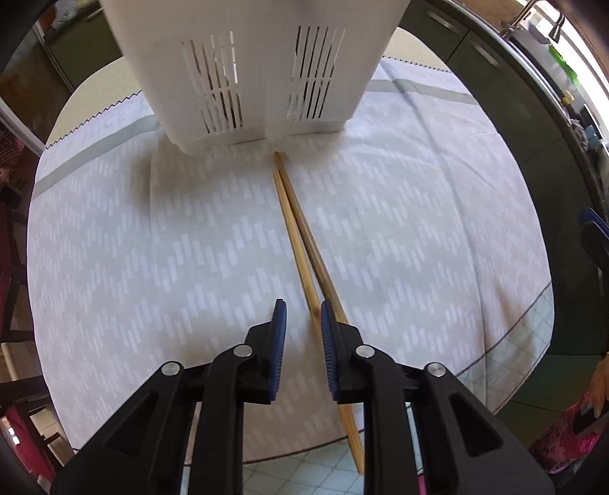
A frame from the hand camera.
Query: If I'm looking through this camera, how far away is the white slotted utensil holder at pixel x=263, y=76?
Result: 3.9 in
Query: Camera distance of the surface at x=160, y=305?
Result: 5.1 in
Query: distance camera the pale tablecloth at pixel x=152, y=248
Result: 5.4 in
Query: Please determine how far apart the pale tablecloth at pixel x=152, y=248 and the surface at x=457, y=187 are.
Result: 10.0 in
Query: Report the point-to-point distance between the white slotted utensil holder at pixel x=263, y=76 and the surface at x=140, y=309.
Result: 6.3 in
